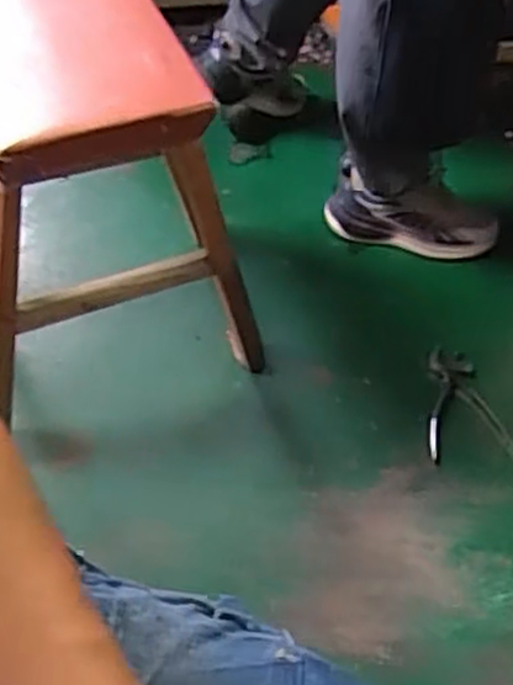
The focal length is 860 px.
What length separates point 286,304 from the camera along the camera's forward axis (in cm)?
135.8

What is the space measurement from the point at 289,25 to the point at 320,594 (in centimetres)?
92.5

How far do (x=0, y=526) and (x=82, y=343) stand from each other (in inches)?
33.98

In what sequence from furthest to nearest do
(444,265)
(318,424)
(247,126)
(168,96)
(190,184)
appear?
(247,126) > (444,265) > (318,424) > (190,184) > (168,96)

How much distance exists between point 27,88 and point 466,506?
72.0 cm

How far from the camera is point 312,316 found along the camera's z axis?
1.349 m

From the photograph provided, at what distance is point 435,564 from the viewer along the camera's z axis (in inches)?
40.94

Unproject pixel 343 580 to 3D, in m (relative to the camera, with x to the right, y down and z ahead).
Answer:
(0.102, 0.280, 1.022)

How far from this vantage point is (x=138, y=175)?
1387mm

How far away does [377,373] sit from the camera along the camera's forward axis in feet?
3.927

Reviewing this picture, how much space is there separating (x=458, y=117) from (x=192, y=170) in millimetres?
536

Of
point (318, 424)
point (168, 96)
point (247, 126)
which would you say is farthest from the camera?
point (247, 126)

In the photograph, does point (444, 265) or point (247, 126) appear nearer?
point (444, 265)

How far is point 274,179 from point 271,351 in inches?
11.77

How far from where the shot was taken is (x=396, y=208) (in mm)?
1297

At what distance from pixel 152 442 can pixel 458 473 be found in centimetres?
40.2

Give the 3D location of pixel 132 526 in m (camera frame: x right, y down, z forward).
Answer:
(-0.149, 0.221, 1.044)

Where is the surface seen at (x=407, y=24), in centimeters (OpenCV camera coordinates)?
(19.6, -41.3, 109.1)

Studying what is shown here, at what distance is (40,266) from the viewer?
1.401 metres

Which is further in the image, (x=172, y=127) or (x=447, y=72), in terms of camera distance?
(x=447, y=72)

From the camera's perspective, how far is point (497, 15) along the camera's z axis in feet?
3.552

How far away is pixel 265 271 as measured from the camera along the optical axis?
53.68 inches

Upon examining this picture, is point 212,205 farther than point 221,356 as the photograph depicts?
No
